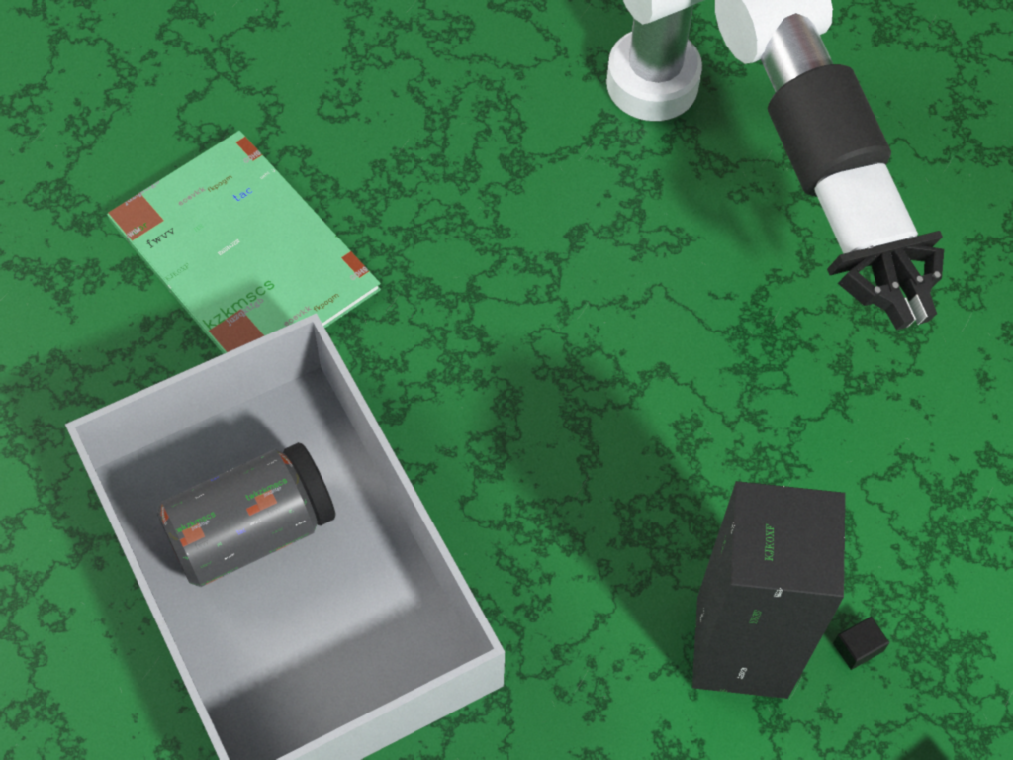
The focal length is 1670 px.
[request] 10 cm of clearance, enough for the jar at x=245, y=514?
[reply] yes
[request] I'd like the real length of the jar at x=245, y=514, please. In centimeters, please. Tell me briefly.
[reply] The real-world length of the jar at x=245, y=514 comes to approximately 11.5 cm.
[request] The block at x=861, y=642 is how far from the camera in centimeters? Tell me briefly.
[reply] In this image, the depth of the block at x=861, y=642 is roughly 119.9 cm.
